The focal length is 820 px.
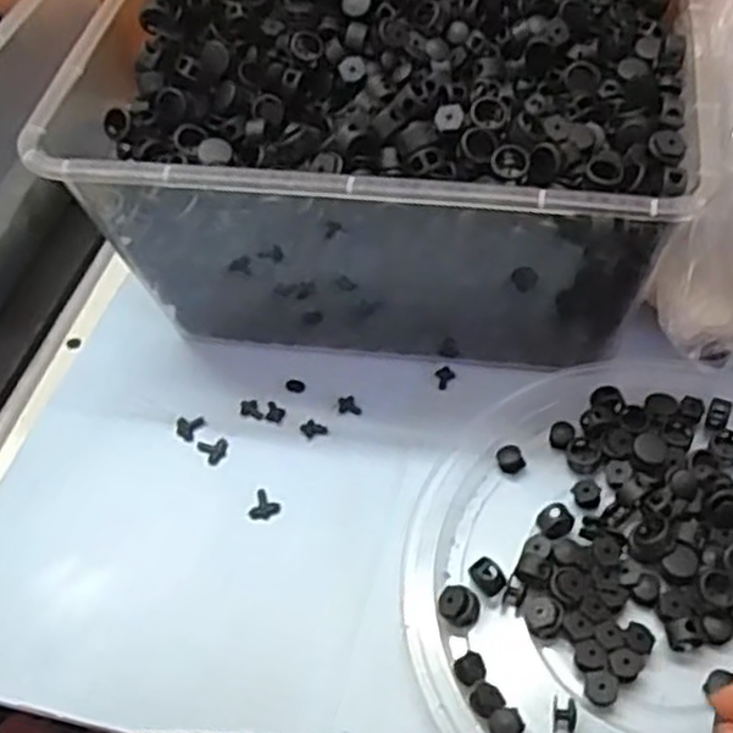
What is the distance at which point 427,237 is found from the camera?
0.37m

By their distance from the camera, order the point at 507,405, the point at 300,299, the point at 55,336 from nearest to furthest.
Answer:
the point at 507,405, the point at 300,299, the point at 55,336

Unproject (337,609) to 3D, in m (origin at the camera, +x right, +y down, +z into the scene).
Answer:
(-0.013, 0.113, 0.383)

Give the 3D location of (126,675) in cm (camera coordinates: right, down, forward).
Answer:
(-10.6, 13.8, 37.9)

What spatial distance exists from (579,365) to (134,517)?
0.794ft

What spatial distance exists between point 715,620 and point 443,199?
21.8 centimetres

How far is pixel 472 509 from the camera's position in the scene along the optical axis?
1.324 feet

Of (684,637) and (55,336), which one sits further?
(55,336)

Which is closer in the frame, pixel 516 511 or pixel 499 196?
pixel 499 196

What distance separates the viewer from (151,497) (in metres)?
0.43

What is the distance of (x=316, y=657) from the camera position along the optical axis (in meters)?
0.37

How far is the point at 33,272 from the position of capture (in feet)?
1.99

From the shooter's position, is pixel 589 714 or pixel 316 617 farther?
pixel 316 617

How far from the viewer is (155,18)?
447mm

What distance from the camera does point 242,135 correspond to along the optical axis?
43.0 cm

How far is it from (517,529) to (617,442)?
66 millimetres

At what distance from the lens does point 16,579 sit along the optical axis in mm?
408

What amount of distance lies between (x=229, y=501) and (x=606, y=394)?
19.9cm

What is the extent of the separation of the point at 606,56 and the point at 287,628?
33.4cm

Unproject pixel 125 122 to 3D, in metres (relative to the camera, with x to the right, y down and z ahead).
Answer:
(-0.116, -0.119, 0.416)

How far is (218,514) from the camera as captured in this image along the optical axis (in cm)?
41.8

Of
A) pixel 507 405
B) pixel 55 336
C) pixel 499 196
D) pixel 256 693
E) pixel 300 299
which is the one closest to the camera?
pixel 499 196

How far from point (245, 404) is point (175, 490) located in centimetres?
5.9
